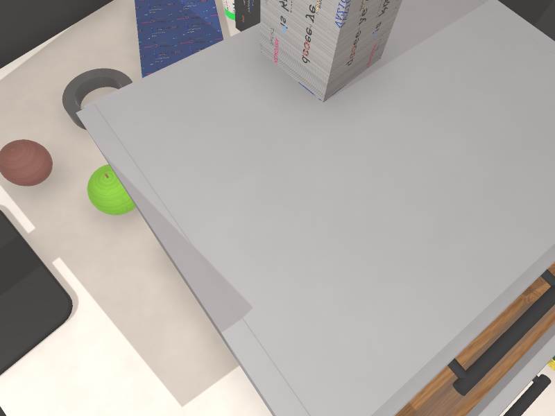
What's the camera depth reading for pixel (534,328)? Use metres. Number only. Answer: 0.418
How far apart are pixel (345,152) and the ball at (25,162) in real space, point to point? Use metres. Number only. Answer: 0.461
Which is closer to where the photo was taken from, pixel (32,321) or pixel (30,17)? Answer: pixel (32,321)
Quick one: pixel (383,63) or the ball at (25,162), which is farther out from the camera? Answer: ball at (25,162)
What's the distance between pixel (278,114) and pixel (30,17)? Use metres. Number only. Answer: 0.608
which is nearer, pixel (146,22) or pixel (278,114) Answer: pixel (278,114)
